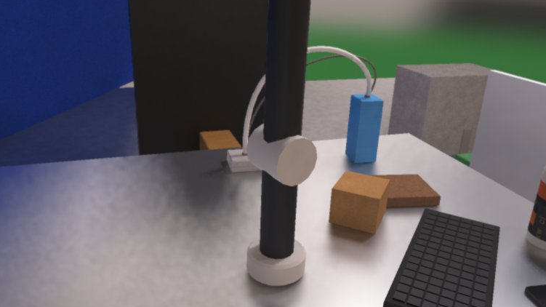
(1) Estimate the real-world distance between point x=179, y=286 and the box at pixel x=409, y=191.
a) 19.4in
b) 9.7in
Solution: a
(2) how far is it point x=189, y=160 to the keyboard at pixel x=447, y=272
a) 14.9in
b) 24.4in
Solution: b
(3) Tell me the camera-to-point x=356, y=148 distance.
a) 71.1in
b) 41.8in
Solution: b
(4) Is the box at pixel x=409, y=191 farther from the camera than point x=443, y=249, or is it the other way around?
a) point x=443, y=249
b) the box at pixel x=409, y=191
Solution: b
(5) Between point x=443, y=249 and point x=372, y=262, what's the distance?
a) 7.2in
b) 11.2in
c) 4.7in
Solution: c
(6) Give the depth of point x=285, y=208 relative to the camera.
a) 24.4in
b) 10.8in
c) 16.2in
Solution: a
